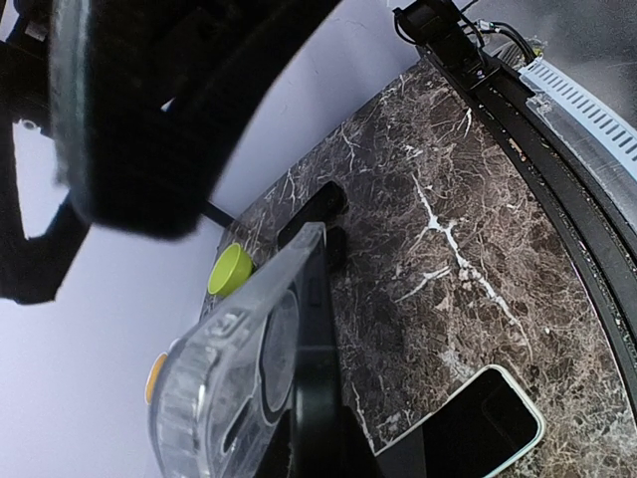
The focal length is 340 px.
At what distance from the camera does point x=165, y=116 appear in mm? Return JSON. Answer: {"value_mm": 38}
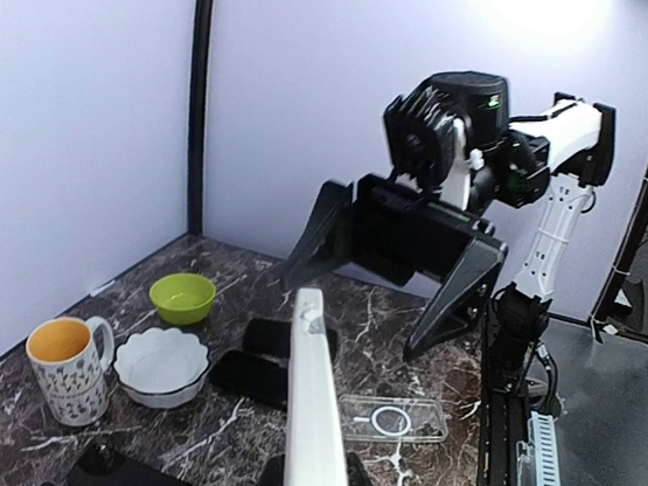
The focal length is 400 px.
At what distance from the camera does point x=129, y=345 appear in mm? Return JSON. Answer: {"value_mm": 520}
